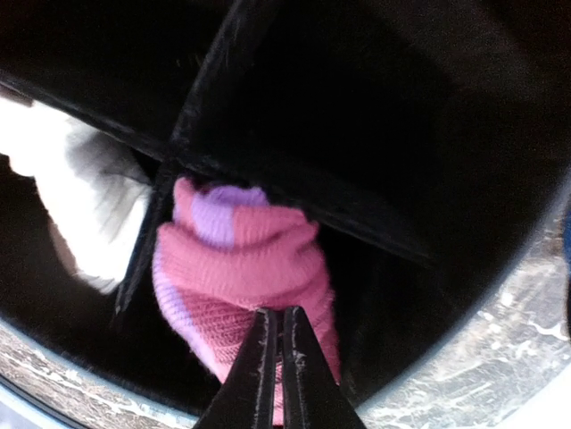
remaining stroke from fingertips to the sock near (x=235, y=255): 1.0 cm
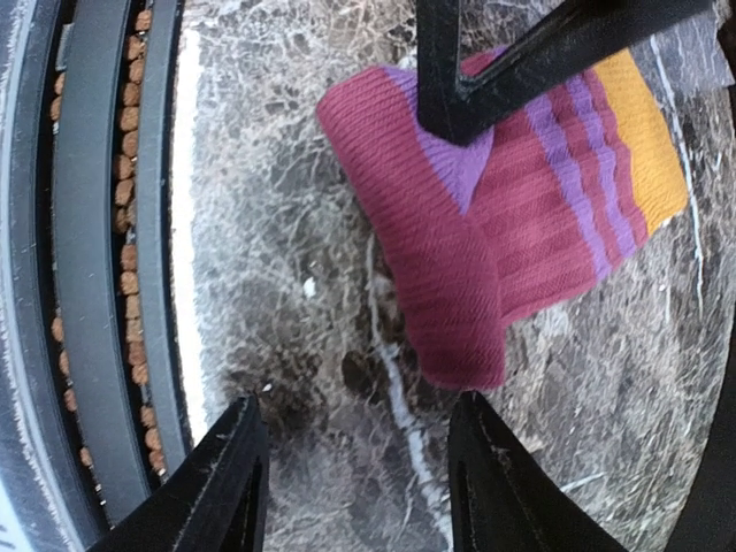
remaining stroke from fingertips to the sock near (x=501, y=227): 5.1 cm
